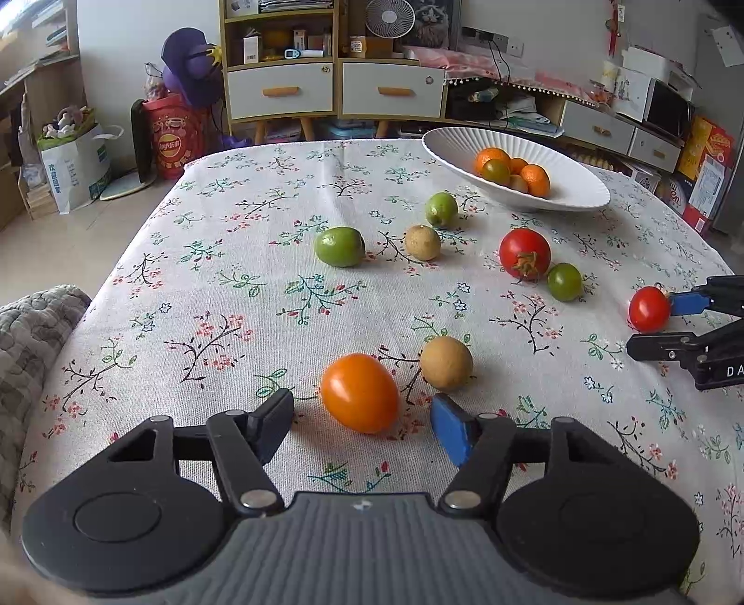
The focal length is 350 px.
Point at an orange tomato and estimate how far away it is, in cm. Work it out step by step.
Position in the image: (359, 392)
Edge pixels: (334, 361), (388, 430)
Size in pixels = √((388 - 334)² + (430 - 361)²) = 88 px
Actual size ≈ 3.8 cm
Distance from the camera = focal length × actual size / size in pixels = 350 × 3.8 / 88 = 15.1 cm
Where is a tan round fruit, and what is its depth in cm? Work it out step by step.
Position in the image: (447, 364)
Edge pixels: (437, 337), (455, 390)
Size in pixels = √((455 - 437)² + (390 - 337)²) = 56 px
Actual size ≈ 2.7 cm
Distance from the camera = focal length × actual size / size in pixels = 350 × 2.7 / 56 = 16.9 cm
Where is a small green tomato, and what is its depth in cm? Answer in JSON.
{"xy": [565, 282], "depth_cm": 20.8}
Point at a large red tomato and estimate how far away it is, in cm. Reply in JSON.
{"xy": [525, 253], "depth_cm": 21.1}
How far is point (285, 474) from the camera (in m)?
0.14
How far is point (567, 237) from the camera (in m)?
0.28
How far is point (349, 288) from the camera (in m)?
0.22
